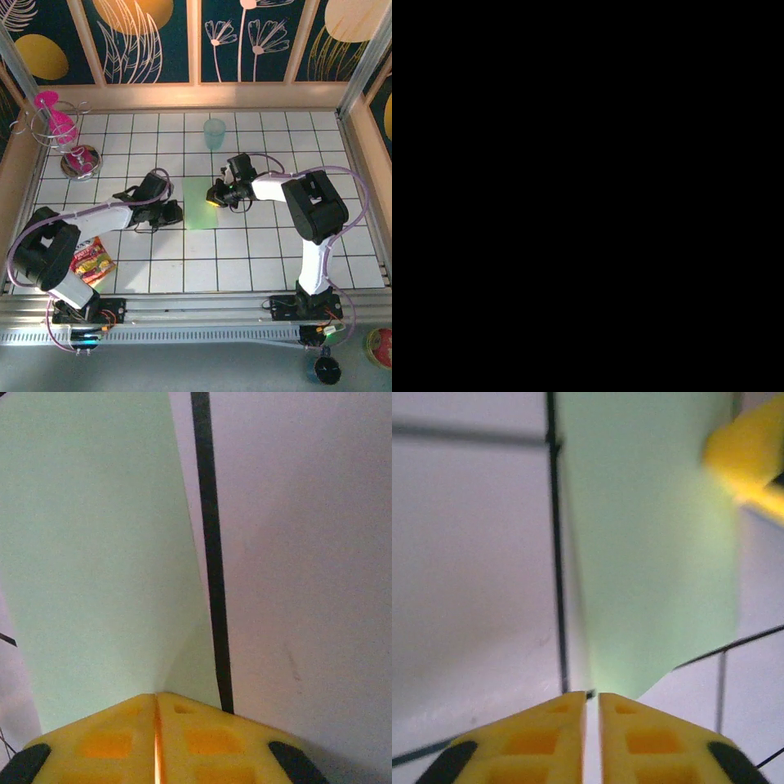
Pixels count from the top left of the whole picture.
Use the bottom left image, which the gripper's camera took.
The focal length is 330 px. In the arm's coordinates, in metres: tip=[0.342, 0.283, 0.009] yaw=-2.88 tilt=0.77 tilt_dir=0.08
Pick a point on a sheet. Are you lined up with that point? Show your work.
Sheet: pixel (85, 554)
Going straight down, the gripper lands at: (160, 708)
Offset right in the picture ≈ -0.027 m
Offset up in the picture ≈ 0.041 m
Picture right, in the arm's axes = (cos(yaw), sin(yaw)) = (cos(-2.88), sin(-2.88)) = (-0.966, -0.259)
Picture up, in the arm's axes = (-sin(yaw), cos(yaw)) = (0.259, -0.966)
Move = offset right × picture right + offset up × picture up = -0.027 × (-0.966, -0.259) + 0.041 × (0.259, -0.966) = (0.037, -0.033) m
New position = tip + move = (0.342, 0.283) + (0.037, -0.033) = (0.379, 0.250) m
Distance to move = √(0.037² + (-0.033)²) = 0.050 m
Lined up (within 0.02 m)? 0.050 ≥ 0.02, so no
